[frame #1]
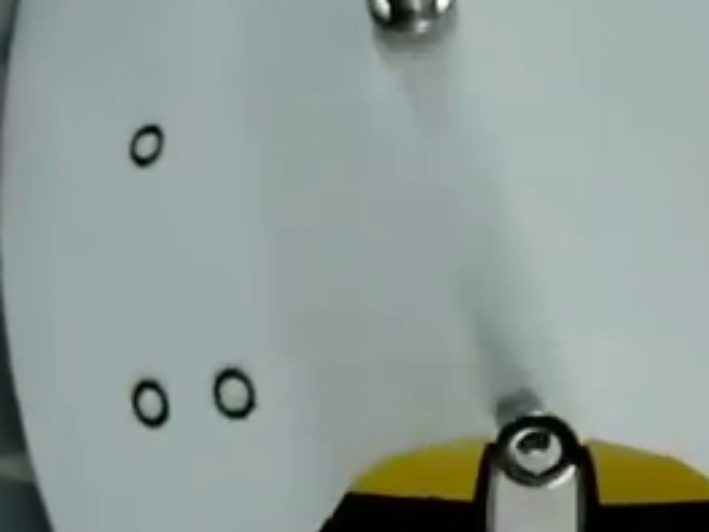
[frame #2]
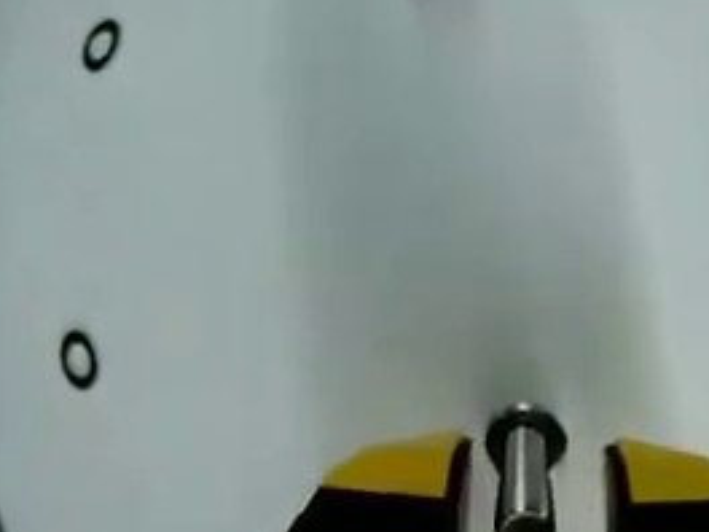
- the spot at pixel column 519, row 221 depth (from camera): 13.4 cm.
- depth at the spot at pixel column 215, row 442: 15.7 cm.
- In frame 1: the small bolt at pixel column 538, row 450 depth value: 12.3 cm.
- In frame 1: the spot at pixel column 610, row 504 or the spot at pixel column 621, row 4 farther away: The spot at pixel column 621, row 4.
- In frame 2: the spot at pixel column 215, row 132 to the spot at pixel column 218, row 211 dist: 2.3 cm.
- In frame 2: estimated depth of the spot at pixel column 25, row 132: 18.9 cm.
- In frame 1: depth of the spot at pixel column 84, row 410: 22.1 cm.
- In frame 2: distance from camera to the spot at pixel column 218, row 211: 15.9 cm.
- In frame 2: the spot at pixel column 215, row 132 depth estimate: 16.1 cm.
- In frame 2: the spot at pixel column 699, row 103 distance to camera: 12.1 cm.
